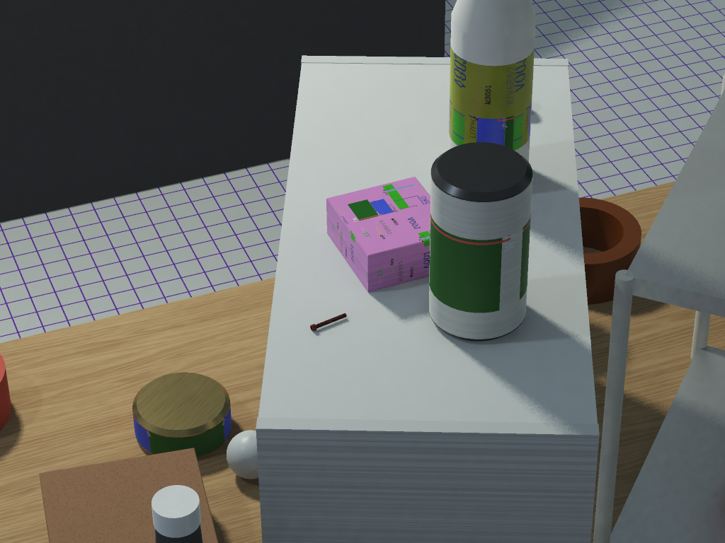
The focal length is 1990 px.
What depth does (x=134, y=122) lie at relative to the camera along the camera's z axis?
10.149 ft

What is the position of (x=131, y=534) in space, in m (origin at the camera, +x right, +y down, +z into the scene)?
(-0.182, 0.208, 1.568)

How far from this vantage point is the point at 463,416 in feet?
4.193

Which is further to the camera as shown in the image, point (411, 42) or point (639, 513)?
point (411, 42)

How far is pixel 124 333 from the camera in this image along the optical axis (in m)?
1.865

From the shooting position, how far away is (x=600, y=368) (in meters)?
1.818

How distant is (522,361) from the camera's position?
1322mm

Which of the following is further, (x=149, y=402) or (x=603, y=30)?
(x=603, y=30)

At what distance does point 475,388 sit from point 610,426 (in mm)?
243

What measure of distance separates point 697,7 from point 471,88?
2300 millimetres

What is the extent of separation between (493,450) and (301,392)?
0.131 m

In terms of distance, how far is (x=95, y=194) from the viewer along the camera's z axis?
3142 millimetres

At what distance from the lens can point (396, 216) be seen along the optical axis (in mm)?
1400

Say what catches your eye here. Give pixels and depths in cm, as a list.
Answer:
- box [383,232]: 138.5 cm
- can [479,240]: 128.4 cm

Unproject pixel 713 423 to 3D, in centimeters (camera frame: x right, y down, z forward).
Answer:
(30.5, 13.3, 173.1)

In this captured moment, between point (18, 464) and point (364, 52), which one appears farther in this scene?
point (364, 52)

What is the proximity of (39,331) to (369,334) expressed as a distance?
1.618 metres

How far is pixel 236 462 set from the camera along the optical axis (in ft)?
5.516
